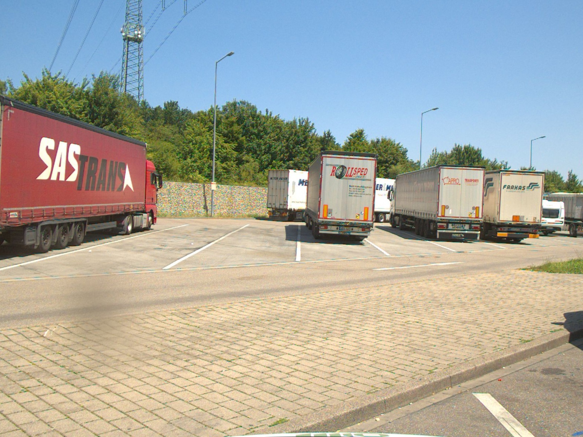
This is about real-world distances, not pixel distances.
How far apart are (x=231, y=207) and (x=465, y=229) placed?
2351cm

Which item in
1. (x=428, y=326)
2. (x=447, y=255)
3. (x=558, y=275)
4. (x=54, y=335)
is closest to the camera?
(x=54, y=335)

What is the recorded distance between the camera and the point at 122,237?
25047mm

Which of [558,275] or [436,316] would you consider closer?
[436,316]

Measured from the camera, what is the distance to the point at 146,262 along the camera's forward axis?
665 inches

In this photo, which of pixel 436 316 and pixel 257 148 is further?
pixel 257 148

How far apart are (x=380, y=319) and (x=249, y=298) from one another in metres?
3.01

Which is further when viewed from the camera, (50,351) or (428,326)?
(428,326)

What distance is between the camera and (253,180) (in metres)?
55.9

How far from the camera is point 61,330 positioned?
21.6 ft

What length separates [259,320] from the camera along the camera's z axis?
7.55 m

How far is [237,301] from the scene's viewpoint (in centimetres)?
885

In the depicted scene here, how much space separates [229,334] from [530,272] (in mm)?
10072

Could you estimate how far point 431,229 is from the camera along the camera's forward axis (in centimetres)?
3414

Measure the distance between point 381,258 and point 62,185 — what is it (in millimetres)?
10719

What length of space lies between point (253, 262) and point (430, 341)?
11.6 meters

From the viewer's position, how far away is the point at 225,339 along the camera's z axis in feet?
21.2

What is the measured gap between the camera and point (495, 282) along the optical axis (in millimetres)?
12272

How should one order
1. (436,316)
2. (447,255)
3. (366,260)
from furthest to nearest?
(447,255), (366,260), (436,316)

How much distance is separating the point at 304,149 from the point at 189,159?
14.2m

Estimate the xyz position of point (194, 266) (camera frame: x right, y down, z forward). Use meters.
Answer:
(-2.71, 1.27, 16.61)

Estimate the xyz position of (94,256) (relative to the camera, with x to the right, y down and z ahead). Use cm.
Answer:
(-582, 107, 1758)

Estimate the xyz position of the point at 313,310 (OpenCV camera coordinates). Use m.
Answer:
(0.32, 1.25, 8.36)
